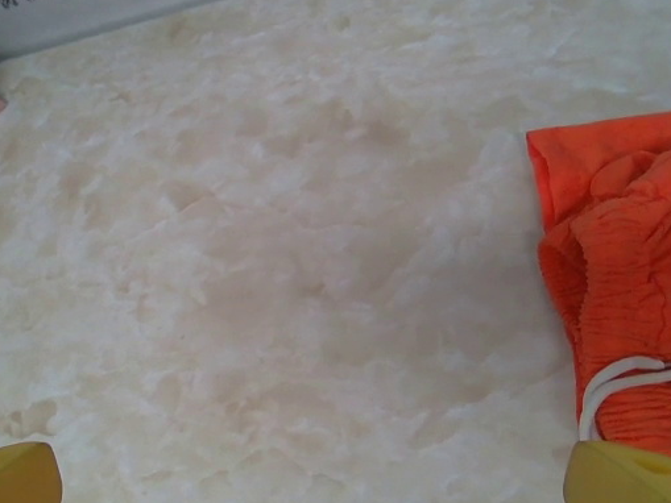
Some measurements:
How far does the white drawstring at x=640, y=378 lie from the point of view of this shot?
It's about 226 millimetres away.
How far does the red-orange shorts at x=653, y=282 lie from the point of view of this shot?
It's about 244 millimetres away.
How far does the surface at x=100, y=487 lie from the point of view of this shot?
It's about 307 millimetres away.
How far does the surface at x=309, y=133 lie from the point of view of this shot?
It's about 409 millimetres away.
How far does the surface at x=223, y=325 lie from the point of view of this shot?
It's about 343 millimetres away.
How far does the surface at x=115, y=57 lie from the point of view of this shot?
It's about 540 millimetres away.
